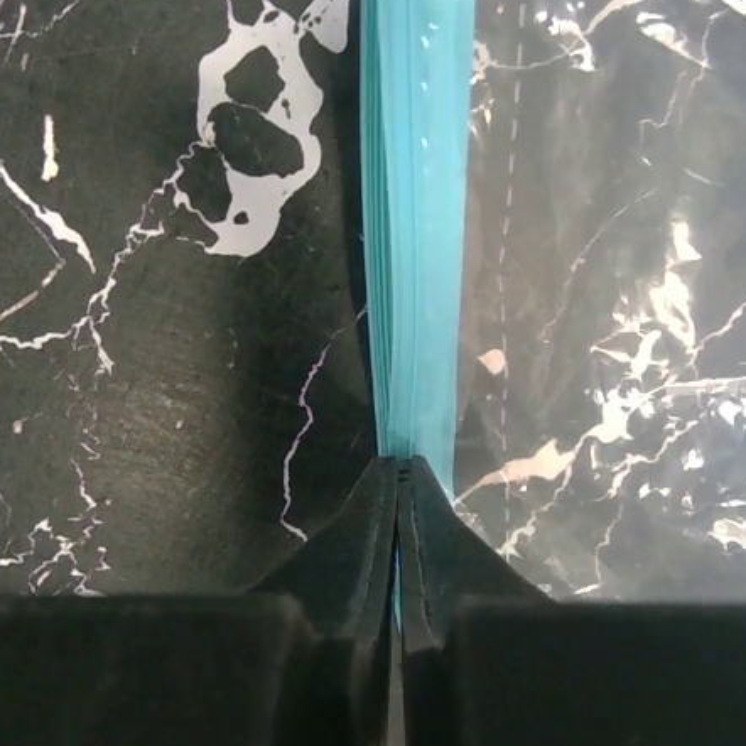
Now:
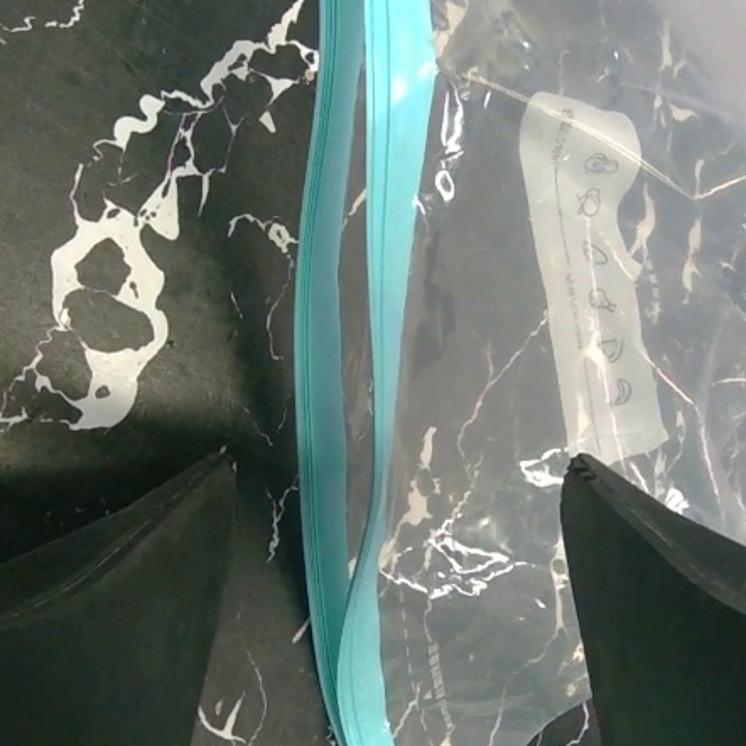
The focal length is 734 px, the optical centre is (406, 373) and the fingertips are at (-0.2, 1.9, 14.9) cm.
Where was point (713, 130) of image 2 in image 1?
out of view
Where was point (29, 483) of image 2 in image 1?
[162, 299]
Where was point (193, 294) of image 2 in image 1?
[355, 119]
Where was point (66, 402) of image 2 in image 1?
[203, 223]
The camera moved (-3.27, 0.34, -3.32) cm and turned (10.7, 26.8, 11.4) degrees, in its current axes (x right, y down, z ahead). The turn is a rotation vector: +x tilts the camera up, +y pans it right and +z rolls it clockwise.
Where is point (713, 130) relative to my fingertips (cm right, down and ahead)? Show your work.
In image 1: out of view, so can't triangulate
Depth: about 28.8 cm
Right of the camera = (x - centre x) * depth / focal length = (713 - 406) * 28.8 / 734 = 12.0 cm
Down from the camera = (y - centre y) * depth / focal length = (130 - 373) * 28.8 / 734 = -9.5 cm
Offset = (right, down, depth) - fingertips = (12.0, -9.5, 28.8) - (-0.2, 1.9, 14.9) = (12.2, -11.4, 13.9) cm
Between the fingers? no
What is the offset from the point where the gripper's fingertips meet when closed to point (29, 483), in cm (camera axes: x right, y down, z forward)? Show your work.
In image 1: (162, 299)
Lens distortion: small
Corrected for the turn = (162, 299) rotated by (-10.7, -26.8, -11.4) degrees = (-333, 547)
Disparity in x = -333 - 29 = -362 px
Pixels from centre = -333 - 406 = -739 px
Depth = (focal length * move right - pixels from centre * move ahead) / disparity = (734 * (-3.27) - (-739) * (-3.32)) / (-362) = (-2400.18 - 2453.48) / (-362) = -4853.66 / (-362) = 13.4 cm
Right of the camera = (x - centre x) * depth / focal length = (29 - 406) * 13.4 / 734 = -6.9 cm
Down from the camera = (y - centre y) * depth / focal length = (483 - 373) * 13.4 / 734 = 2.0 cm
Offset = (right, down, depth) - fingertips = (-6.9, 2.0, 13.4) - (-0.2, 1.9, 14.9) = (-6.7, 0.1, -1.5) cm
Between the fingers? no
